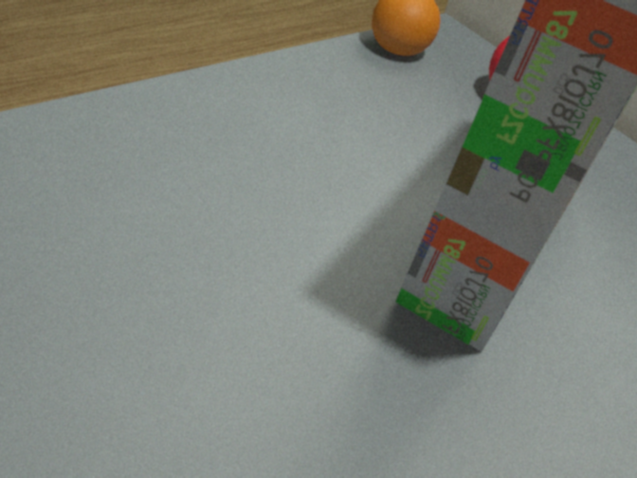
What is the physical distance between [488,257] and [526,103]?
0.09 m

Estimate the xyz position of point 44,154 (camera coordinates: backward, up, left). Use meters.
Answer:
(-0.506, 0.056, 0.180)

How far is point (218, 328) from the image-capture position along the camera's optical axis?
433 millimetres

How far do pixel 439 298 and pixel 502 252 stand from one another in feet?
0.18

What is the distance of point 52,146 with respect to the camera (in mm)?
514

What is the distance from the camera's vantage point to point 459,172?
409 mm

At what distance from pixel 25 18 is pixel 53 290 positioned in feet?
6.21

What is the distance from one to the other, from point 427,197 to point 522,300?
0.10 meters

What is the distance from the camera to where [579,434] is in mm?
436

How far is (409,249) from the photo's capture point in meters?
0.52

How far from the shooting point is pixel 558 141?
1.221 ft

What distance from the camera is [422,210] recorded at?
0.55 metres

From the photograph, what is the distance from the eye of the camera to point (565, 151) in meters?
0.37

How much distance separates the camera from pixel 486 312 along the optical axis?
0.45 metres

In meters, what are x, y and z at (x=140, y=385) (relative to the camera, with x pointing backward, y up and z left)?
(-0.394, -0.075, 0.090)

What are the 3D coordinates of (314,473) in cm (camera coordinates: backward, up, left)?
(-38.0, -11.5, 0.2)

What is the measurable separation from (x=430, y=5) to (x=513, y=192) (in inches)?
13.26

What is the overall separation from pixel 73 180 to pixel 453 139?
0.30 meters
